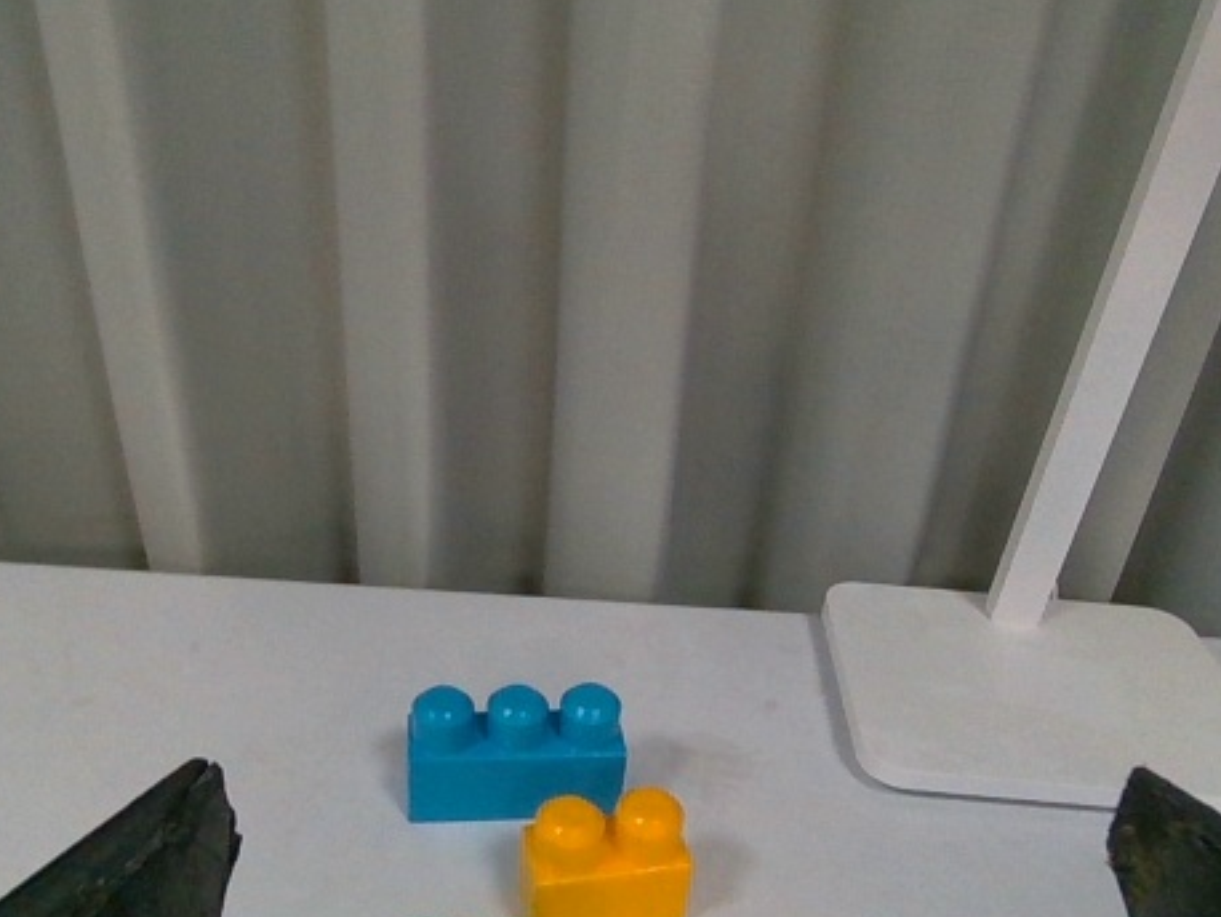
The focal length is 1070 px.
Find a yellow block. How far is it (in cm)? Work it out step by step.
Position in the image: (601, 878)
Endpoints: (520, 874), (690, 853)
Size in pixels = √((690 - 520)² + (874 - 853)²) = 171 px
Actual size ≈ 6.7 cm
Depth = focal length · actual size / size in pixels = 1070 · 6.7 / 171 = 41.9 cm
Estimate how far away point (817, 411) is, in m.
0.65
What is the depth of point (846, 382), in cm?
62.5
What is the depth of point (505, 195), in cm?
59.8
